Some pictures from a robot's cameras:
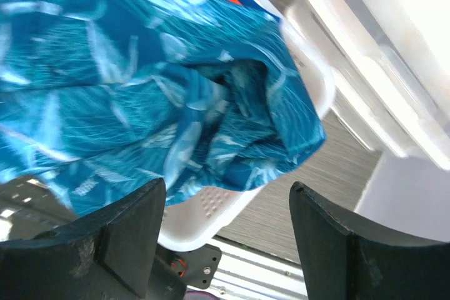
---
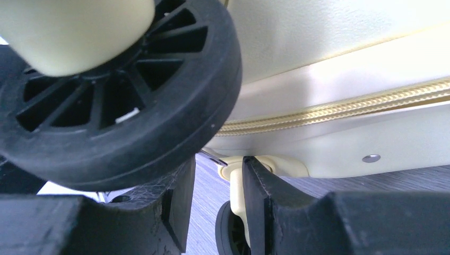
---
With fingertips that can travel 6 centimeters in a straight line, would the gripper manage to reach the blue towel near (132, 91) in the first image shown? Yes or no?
no
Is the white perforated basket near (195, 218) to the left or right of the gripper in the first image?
left
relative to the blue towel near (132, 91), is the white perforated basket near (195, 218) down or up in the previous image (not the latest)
down
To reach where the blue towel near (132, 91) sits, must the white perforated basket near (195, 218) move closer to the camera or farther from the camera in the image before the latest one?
closer
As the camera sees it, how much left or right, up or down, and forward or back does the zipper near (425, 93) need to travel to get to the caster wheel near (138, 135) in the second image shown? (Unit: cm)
left: 9.1 centimeters, down: 1.5 centimeters, back: 4.3 centimeters
